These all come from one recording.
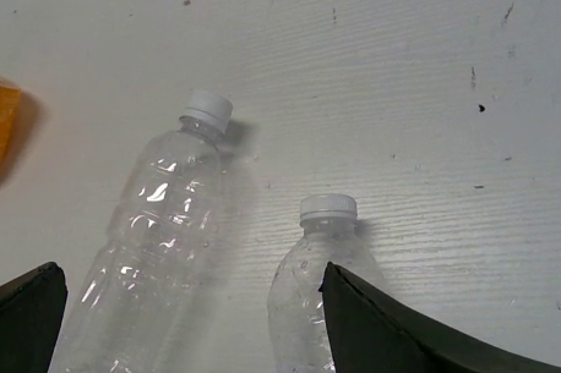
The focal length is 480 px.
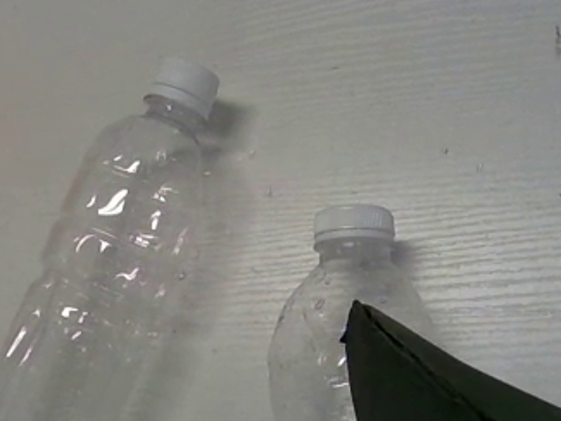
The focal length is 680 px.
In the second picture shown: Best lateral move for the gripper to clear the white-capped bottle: right.
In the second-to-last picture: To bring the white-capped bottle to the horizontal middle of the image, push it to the right.
